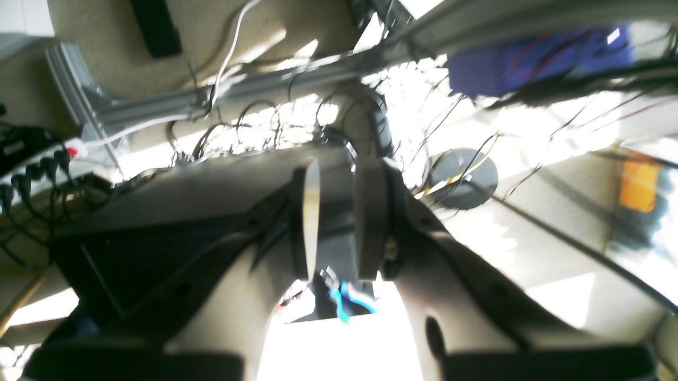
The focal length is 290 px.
depth from camera for the point at <541, 315>
I need it in mm.
54 millimetres
depth from camera for the point at <487, 282>
I need it in mm.
62 millimetres
depth from camera for the point at <488, 304>
I need it in mm.
56 millimetres
depth from camera for the point at <525, 310>
I need it in mm.
55 millimetres
depth from camera for the point at <419, 212>
I need it in mm.
87 millimetres
depth from camera for the point at <404, 214>
I need it in mm.
86 millimetres
What is the true 3D distance from the point at <404, 214> to the point at <487, 282>? I need it in mm.
30 millimetres
